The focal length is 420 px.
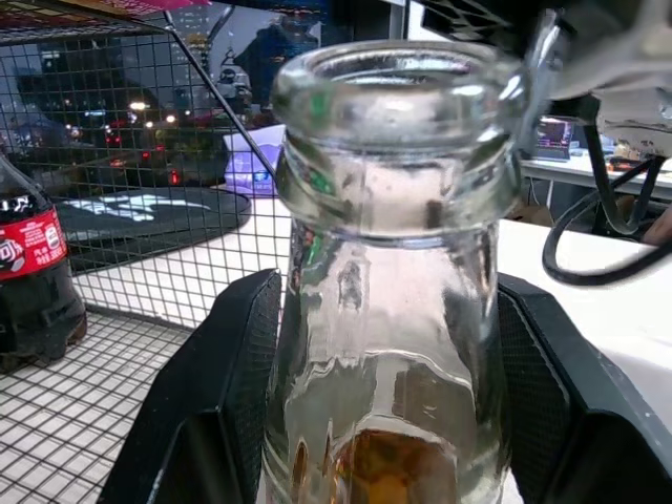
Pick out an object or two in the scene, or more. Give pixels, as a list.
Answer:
- glass bottle (391, 263)

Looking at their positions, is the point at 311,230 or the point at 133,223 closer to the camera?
the point at 311,230

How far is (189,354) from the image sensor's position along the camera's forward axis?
0.068m

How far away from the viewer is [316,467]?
0.078 m

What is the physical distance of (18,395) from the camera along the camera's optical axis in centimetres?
24.5

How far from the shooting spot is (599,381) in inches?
2.39

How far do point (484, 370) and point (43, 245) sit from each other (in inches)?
10.91

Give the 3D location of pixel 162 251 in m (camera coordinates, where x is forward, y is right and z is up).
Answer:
(0.470, -0.200, 0.000)

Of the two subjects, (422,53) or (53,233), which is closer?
(422,53)

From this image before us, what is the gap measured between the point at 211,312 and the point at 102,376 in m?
0.237

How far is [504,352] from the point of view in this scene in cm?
7.8

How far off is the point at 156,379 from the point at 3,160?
0.265 meters

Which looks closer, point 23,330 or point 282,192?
point 282,192

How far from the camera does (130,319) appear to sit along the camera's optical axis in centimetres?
33.3

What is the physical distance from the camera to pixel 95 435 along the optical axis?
21.8cm

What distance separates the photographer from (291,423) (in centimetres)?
7.8

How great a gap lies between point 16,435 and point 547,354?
266 mm

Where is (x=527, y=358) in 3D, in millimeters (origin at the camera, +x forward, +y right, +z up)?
(70, 32, -18)
